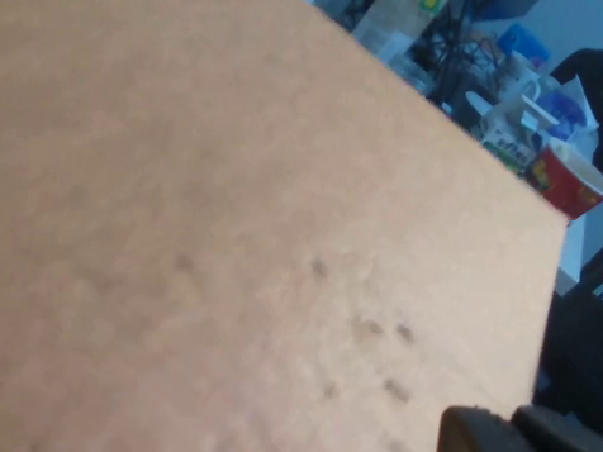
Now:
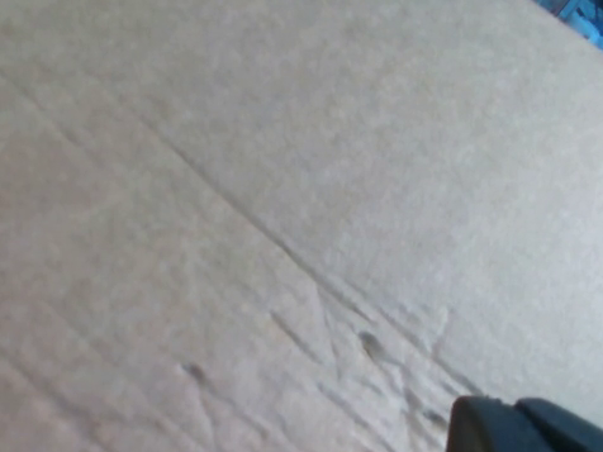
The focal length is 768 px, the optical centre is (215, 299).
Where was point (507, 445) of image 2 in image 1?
on the gripper
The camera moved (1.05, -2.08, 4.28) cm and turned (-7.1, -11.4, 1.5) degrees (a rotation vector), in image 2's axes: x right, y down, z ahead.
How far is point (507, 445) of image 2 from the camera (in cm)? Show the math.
Same point in image 1: it moves with the camera, so can't triangulate
Depth by eye ~ 9.8 cm
